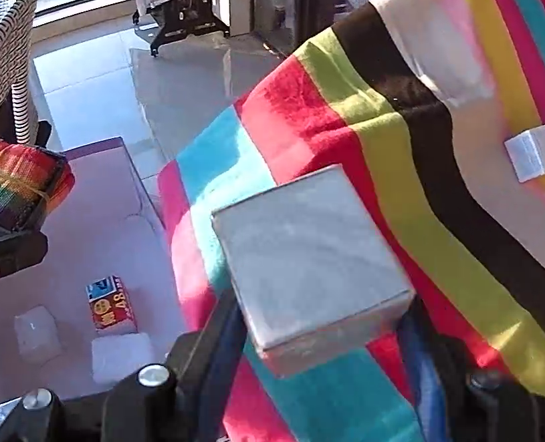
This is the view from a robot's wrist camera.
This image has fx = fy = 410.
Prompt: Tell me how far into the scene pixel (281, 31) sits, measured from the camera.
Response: It's roughly 67.8 inches from the lens.

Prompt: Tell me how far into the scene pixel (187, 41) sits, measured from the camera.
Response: It's roughly 71.3 inches from the lens.

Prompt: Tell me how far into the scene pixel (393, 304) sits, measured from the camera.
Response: It's roughly 3.7 inches from the lens.

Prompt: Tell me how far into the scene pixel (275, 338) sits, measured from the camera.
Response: It's roughly 3.7 inches from the lens.

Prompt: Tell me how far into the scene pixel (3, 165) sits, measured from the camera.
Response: It's roughly 8.1 inches from the lens.

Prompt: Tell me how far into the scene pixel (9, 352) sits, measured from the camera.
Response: It's roughly 13.6 inches from the lens.

